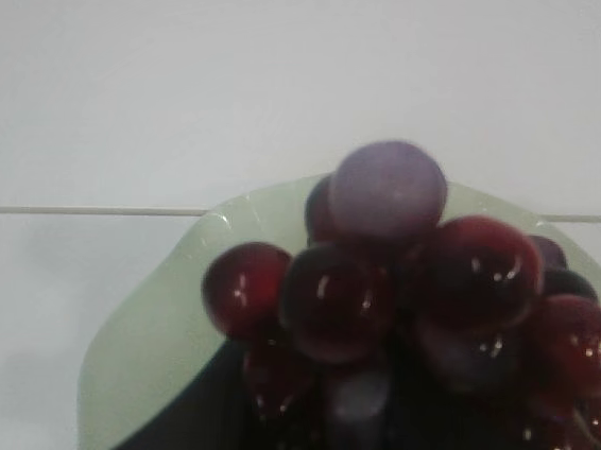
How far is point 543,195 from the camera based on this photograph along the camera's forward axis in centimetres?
30.3

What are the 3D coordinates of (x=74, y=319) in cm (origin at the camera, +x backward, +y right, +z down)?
(-26.3, -11.2, 4.7)

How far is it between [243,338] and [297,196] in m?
0.150

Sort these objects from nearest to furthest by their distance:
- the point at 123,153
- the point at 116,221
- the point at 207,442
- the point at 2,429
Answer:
the point at 207,442
the point at 2,429
the point at 116,221
the point at 123,153

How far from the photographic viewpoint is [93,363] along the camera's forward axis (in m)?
0.244

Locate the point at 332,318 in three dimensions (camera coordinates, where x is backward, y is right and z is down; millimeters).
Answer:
(-78, 5, 14)

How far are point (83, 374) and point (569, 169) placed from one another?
28.9 centimetres

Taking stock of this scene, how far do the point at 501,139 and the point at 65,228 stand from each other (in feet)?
0.868

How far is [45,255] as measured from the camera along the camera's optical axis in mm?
283

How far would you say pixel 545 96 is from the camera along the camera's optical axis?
0.348 metres

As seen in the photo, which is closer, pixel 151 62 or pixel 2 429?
pixel 2 429

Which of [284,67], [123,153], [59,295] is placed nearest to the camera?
[59,295]

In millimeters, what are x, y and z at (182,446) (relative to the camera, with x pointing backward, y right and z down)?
(-70, -16, 29)

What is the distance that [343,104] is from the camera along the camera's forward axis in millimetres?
345

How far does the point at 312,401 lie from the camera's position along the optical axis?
3.40 inches

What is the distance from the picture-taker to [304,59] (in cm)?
37.0

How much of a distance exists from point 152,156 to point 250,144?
6.0 cm

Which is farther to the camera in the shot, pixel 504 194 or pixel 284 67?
pixel 284 67

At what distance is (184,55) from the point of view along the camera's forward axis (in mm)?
372

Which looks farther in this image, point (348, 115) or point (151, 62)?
point (151, 62)

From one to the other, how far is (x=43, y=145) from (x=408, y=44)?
0.844 ft

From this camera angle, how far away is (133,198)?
0.303 m

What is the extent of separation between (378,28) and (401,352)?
34.0 cm
